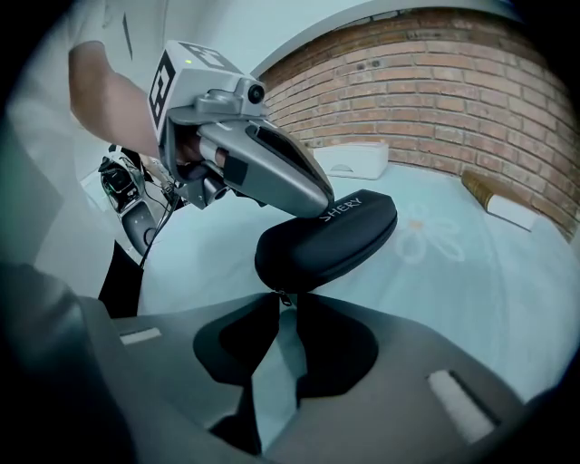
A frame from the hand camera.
- Am I right that the spot at pixel (177, 212) is closer to the camera than the case at (331, 236), or not?
= no
- What's the depth of the spot at pixel (382, 146) in this frame, in cm? Digits only.
= 32.8
- Quick one: the spot at pixel (177, 258) or the spot at pixel (363, 245), which is farther out from the camera?
= spot at pixel (177, 258)
- What's the distance between the case at (331, 236) and the spot at pixel (177, 258), in cm? Digits only.
= 25.6
- Quick one: depth of the spot at pixel (275, 190), in cm? Digits only.
= 10.3
- Which is closer: the spot at pixel (312, 259), the spot at pixel (185, 217)?
= spot at pixel (312, 259)
